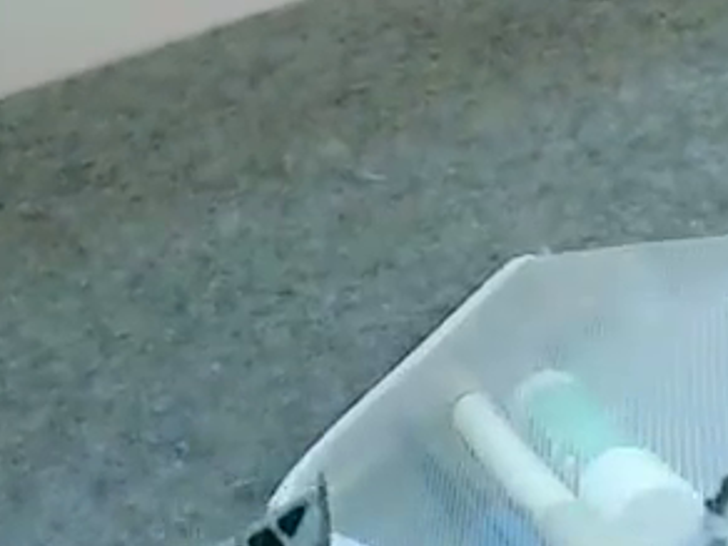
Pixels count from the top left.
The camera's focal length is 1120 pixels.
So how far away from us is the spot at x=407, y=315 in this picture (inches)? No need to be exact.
15 inches
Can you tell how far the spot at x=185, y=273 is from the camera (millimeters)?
403 millimeters
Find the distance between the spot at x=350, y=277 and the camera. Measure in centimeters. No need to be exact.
39 centimeters
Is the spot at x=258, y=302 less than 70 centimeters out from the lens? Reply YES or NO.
YES
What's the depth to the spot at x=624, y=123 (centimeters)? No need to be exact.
42 centimeters
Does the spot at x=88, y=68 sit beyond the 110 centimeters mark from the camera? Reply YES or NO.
NO
